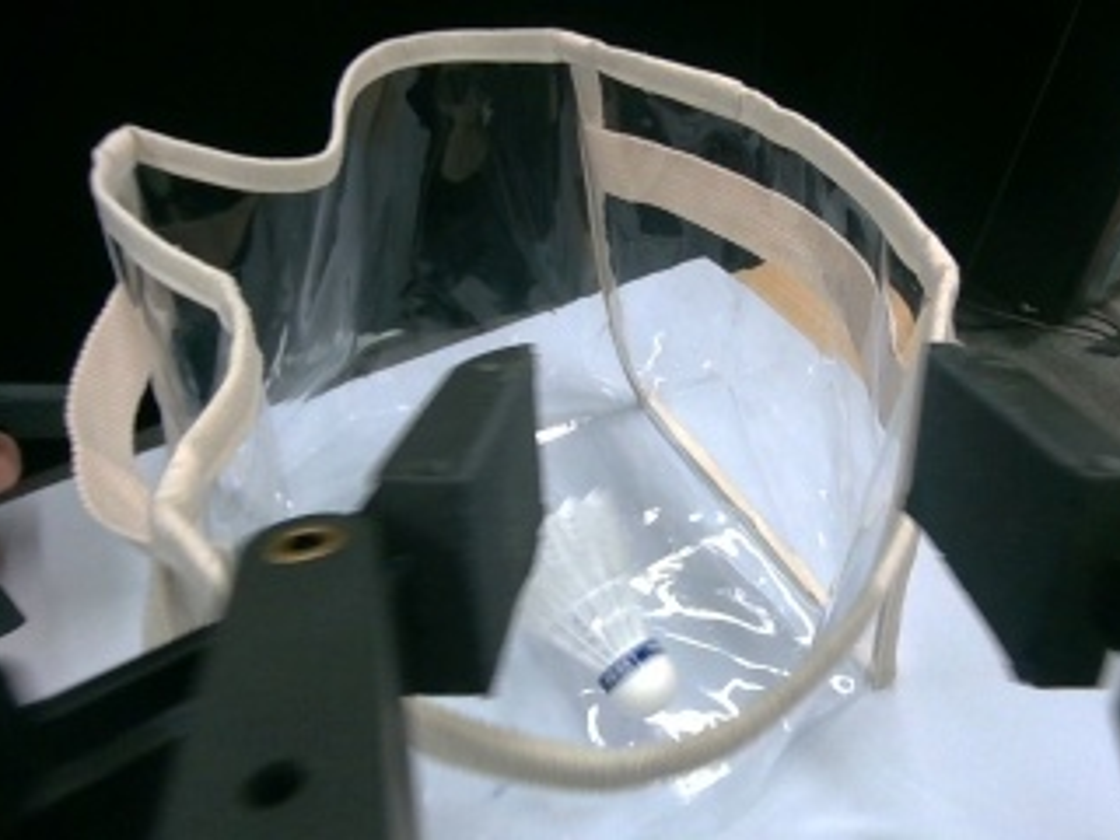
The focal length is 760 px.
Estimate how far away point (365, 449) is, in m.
0.417
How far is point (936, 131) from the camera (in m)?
1.340
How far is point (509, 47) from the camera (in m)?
0.287
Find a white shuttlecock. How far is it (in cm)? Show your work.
Position in the image: (579, 603)
Edge pixels: (541, 633), (636, 596)
Span in pixels = √((636 − 541)² + (633 − 596)²) = 102 px
Real span ≈ 4.5 cm
Depth = focal length × real span ÷ span in pixels = 760 × 4.5 ÷ 102 = 33.5 cm
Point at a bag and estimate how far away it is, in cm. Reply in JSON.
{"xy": [565, 201], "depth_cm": 32.7}
